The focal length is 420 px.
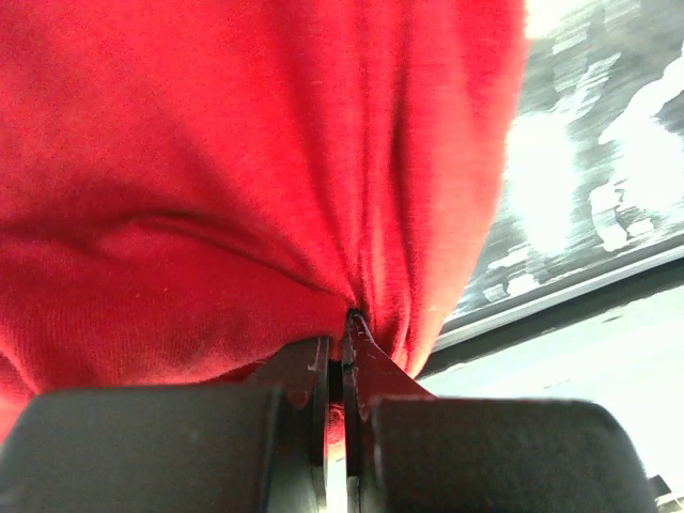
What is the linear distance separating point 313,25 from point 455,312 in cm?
13.6

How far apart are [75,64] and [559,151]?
13.2 cm

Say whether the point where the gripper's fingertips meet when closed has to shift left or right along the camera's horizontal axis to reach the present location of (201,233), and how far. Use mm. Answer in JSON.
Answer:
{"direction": "left", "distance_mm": 37}

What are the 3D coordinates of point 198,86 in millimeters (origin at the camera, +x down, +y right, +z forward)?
(-37, -31, 89)

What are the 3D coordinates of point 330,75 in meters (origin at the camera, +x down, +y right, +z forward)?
(-0.042, -0.003, 0.093)

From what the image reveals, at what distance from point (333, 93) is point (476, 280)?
0.106 meters

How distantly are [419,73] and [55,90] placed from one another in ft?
0.265

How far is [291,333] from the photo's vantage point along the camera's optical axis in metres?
0.110

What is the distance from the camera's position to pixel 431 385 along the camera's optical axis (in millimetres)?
78

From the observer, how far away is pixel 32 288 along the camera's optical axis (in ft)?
0.366

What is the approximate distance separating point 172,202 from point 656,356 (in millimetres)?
302

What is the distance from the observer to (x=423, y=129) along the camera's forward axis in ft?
0.350

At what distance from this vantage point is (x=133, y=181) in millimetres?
99

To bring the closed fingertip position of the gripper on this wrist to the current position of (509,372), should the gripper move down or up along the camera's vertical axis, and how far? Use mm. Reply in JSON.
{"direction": "down", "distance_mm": 46}

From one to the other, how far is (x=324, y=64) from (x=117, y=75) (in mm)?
44

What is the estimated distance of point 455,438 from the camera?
0.041 m

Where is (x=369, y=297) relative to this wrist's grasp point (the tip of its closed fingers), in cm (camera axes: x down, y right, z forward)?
(-0.8, 1.0, -2.5)

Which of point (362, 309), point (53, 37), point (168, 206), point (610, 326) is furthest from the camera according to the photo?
point (610, 326)

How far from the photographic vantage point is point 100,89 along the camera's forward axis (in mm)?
87

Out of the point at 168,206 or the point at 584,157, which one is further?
the point at 584,157

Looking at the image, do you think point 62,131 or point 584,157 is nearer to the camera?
point 62,131

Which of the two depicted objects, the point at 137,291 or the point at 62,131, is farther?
the point at 137,291

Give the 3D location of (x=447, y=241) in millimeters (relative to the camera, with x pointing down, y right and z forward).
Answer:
(-6, 31, 126)

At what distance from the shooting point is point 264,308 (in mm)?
118

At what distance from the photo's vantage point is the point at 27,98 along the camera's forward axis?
0.282 ft

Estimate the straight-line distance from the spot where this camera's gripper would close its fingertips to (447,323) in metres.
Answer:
0.065

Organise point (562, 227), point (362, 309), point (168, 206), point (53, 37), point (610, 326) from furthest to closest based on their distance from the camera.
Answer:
1. point (610, 326)
2. point (562, 227)
3. point (362, 309)
4. point (168, 206)
5. point (53, 37)
